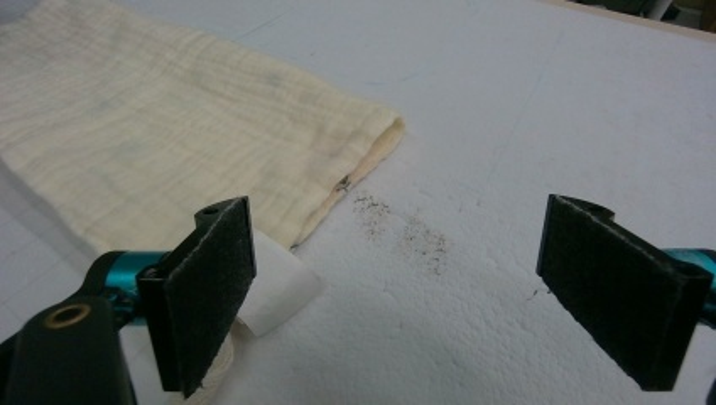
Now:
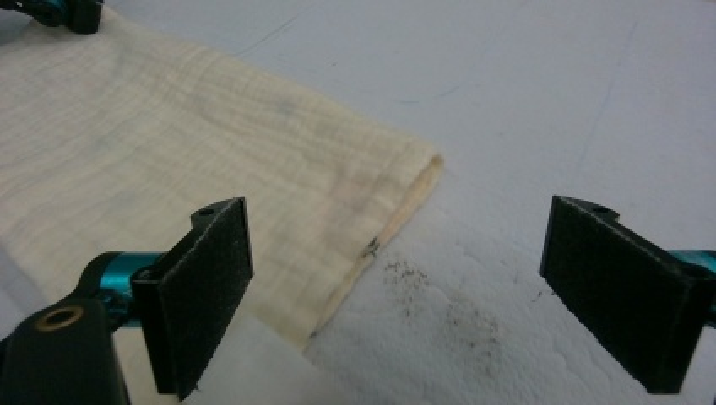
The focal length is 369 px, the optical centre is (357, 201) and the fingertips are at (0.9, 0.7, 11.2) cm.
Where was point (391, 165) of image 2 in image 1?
[363, 123]
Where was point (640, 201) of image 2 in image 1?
[559, 157]
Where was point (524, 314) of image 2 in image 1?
[465, 232]
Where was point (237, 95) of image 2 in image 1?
[230, 69]
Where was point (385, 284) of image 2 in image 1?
[354, 212]
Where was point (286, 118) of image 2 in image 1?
[274, 89]
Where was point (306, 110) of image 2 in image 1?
[291, 82]
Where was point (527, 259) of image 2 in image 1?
[469, 195]
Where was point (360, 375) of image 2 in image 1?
[333, 275]
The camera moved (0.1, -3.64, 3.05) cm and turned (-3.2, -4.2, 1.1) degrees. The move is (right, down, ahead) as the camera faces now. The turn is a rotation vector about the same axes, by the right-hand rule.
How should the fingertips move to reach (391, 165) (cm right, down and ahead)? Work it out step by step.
In image 1: (363, 123)
Lens distortion: small
Corrected for the turn = (363, 123) rotated by (3.2, 4.2, -1.1) degrees = (389, 100)
Shift in y = 100 - 165 = -65 px
Pixels from centre = 100 - 201 = -101 px
Depth = (focal length * move down - pixels from centre * move ahead) / shift = (369 * (-3.64) - (-101) * 3.05) / (-65) = (-1343.16 - (-308.05)) / (-65) = -1035.11 / (-65) = 15.9 cm
Right of the camera = (x - centre x) * depth / focal length = (391 - 357) * 15.9 / 369 = 1.5 cm
Down from the camera = (y - centre y) * depth / focal length = (165 - 201) * 15.9 / 369 = -1.6 cm
From the fingertips = (right, down, depth) - fingertips = (1.5, -1.6, 15.9) - (0.9, 0.7, 11.2) = (0.6, -2.3, 4.7) cm
If I closed now, would that point be between the fingertips? no
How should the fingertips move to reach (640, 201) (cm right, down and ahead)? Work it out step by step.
In image 1: (559, 157)
Lens distortion: small
Corrected for the turn = (559, 157) rotated by (3.2, 4.2, -1.1) degrees = (597, 129)
Shift in y = 129 - 201 = -72 px
Pixels from centre = 129 - 201 = -72 px
Depth = (focal length * move down - pixels from centre * move ahead) / shift = (369 * (-3.64) - (-72) * 3.05) / (-72) = (-1343.16 - (-219.6)) / (-72) = -1123.56 / (-72) = 15.6 cm
Right of the camera = (x - centre x) * depth / focal length = (640 - 357) * 15.6 / 369 = 12.0 cm
Down from the camera = (y - centre y) * depth / focal length = (201 - 201) * 15.6 / 369 = 0.0 cm
From the fingertips = (right, down, depth) - fingertips = (12.0, 0.0, 15.6) - (0.9, 0.7, 11.2) = (11.1, -0.7, 4.4) cm
If I closed now, would that point be between the fingertips? no
